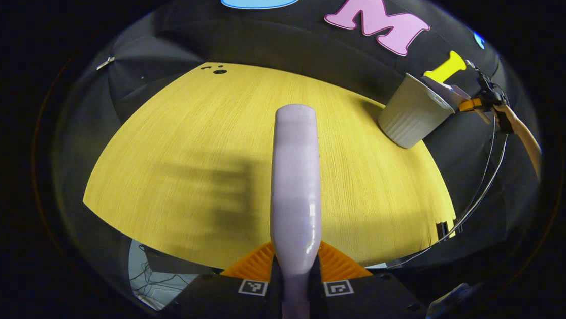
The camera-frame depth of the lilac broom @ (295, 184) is 11 centimeters.
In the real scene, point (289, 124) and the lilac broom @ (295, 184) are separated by 6 centimeters, point to point.
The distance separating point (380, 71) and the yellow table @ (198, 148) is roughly 71 centimeters.
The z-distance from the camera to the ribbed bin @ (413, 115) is 35 centimeters.
